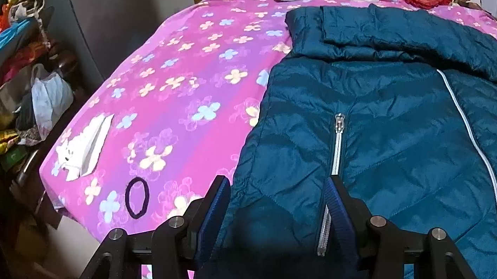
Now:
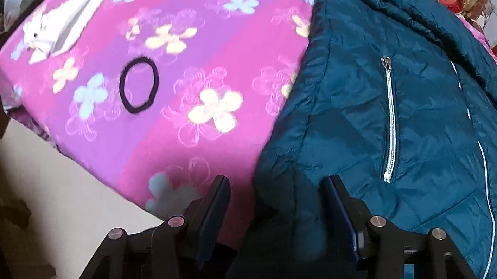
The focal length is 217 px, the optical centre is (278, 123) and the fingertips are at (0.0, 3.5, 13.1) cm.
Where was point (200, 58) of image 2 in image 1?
[174, 171]
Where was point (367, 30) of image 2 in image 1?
[316, 93]
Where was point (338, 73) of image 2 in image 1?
[267, 163]
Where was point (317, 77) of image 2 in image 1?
[245, 173]
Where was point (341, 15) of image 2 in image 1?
[287, 91]
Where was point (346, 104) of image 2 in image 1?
[279, 188]
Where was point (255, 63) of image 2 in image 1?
[212, 167]
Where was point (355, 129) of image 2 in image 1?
[286, 211]
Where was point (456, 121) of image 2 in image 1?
[435, 151]
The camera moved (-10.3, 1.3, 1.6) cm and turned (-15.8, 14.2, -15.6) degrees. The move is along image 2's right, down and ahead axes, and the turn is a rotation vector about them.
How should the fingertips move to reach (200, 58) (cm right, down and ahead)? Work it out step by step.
In image 1: (174, 171)
Lens distortion: too large to triangulate
Estimated depth ~ 16.9 cm
Right of the camera ~ -6.6 cm
Down from the camera ~ -5.6 cm
Offset = (right, down, depth) - fingertips = (-6.6, -5.6, 16.9) - (0.0, 3.5, 13.1) = (-6.6, -9.1, 3.8) cm
If I closed now, would that point be between the fingertips? no
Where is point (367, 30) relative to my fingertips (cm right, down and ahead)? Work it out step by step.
In image 1: (316, 93)
Lens distortion: too large to triangulate
Estimated depth ~ 22.2 cm
Right of the camera ~ 10.4 cm
Down from the camera ~ -11.0 cm
Offset = (right, down, depth) - fingertips = (10.4, -11.0, 22.2) - (0.0, 3.5, 13.1) = (10.4, -14.5, 9.1) cm
If I closed now, would that point be between the fingertips? no
